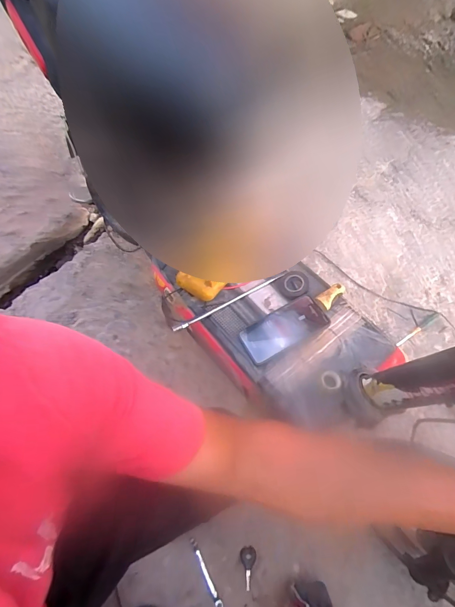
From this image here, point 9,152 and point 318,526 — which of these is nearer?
point 318,526

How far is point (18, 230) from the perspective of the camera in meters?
1.246

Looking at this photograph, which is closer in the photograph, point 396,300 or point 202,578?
point 202,578

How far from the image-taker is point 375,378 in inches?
19.73

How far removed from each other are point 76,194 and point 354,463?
909 mm

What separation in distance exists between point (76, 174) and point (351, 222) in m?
1.145

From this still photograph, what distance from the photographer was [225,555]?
0.756m

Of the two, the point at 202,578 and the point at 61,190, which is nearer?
the point at 202,578

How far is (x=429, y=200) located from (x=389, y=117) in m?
0.621

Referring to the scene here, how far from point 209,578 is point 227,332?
0.556 metres

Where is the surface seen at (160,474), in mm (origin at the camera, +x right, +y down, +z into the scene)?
(-59, 150, 291)

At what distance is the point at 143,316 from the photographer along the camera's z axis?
41.61 inches

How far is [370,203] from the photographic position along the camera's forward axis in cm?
133.9

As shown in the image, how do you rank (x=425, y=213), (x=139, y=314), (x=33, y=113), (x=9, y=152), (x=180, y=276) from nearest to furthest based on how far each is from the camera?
(x=180, y=276), (x=139, y=314), (x=425, y=213), (x=9, y=152), (x=33, y=113)

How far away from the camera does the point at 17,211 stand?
131.4 cm

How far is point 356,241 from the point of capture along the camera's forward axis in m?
1.249

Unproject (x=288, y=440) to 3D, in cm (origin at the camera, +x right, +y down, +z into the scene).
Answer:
(6.2, 14.0, 33.8)

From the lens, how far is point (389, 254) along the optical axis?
3.992 ft

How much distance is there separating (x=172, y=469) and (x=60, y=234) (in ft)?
4.145

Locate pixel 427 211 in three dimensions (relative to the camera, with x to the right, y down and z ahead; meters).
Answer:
(0.803, -0.370, 1.328)

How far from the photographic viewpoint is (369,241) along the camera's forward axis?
1255 millimetres

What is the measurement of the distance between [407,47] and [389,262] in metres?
1.756

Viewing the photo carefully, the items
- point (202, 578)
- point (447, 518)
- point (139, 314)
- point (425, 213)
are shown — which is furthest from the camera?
point (425, 213)
